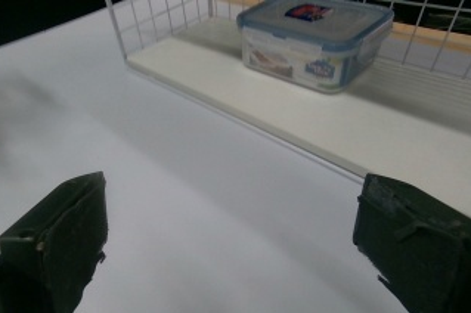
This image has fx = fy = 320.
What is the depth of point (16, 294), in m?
0.064
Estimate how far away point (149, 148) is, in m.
0.288
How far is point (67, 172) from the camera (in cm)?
27.8
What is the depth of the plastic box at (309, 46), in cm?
28.5
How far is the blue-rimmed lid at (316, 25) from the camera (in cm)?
27.0
